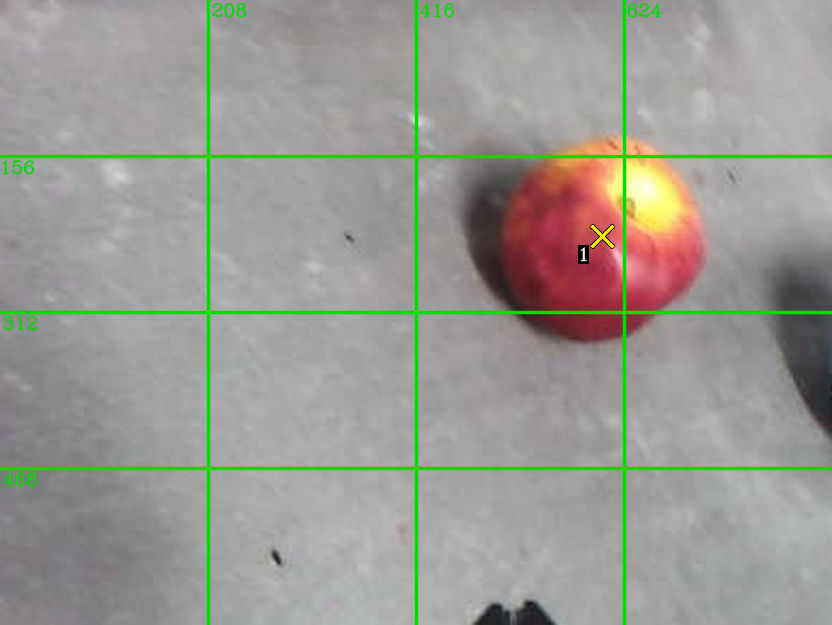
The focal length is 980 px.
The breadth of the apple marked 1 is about 8 cm.
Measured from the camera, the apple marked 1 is 36 cm away.
